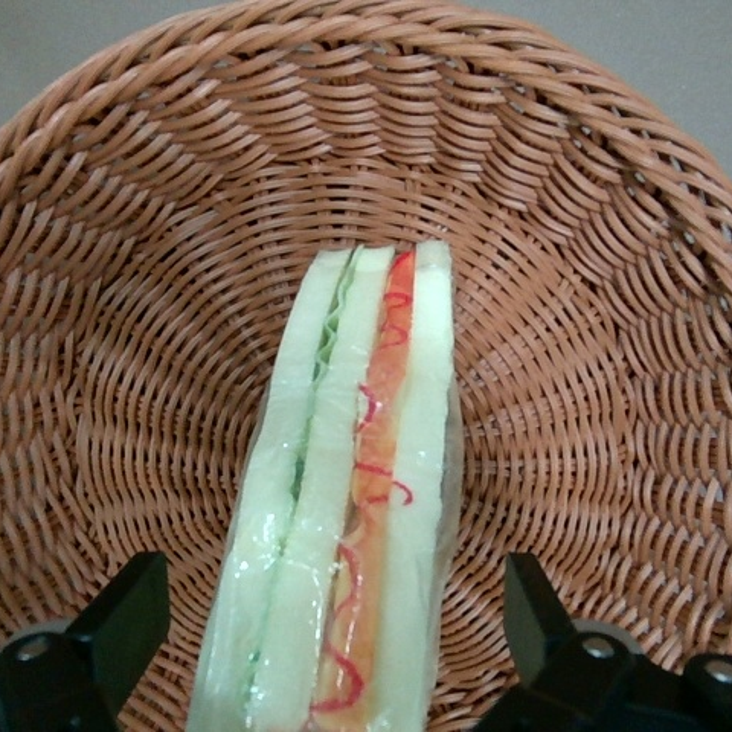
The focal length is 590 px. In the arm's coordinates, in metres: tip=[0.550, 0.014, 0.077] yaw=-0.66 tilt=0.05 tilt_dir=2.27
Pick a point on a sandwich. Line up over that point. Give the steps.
Sandwich: at (351, 504)
Where the gripper would land: (341, 563)
Error right in the image: about 0.005 m
Error up in the image: about 0.024 m
Image right, in the arm's axes = (cos(yaw), sin(yaw)) = (cos(-0.66), sin(-0.66)) = (0.790, -0.613)
Image up, in the arm's axes = (-sin(yaw), cos(yaw)) = (0.613, 0.790)
Move = error right * image right + error up * image up = 0.005 * (0.790, -0.613) + 0.024 * (0.613, 0.790) = (0.019, 0.016) m
New position = tip + move = (0.550, 0.014) + (0.019, 0.016) = (0.569, 0.030) m
Distance to move = sqrt(0.019^2 + 0.016^2) = 0.025 m
Lined up before the move (within 0.02 m)? 0.025 >= 0.02, so no
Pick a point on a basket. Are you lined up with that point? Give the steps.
Basket: at (626, 305)
Where the gripper would land: (341, 563)
Error right in the image: about 0.093 m
Error up in the image: about 0.067 m
Image right, in the arm's axes = (cos(yaw), sin(yaw)) = (cos(-0.66), sin(-0.66)) = (0.790, -0.613)
Image up, in the arm's axes = (-sin(yaw), cos(yaw)) = (0.613, 0.790)
Move = error right * image right + error up * image up = 0.093 * (0.790, -0.613) + 0.067 * (0.613, 0.790) = (0.115, -0.004) m
New position = tip + move = (0.550, 0.014) + (0.115, -0.004) = (0.665, 0.010) m
Distance to move = sqrt(0.115^2 + (-0.004)^2) = 0.115 m
Lined up (within 0.02 m)? 0.115 >= 0.02, so no
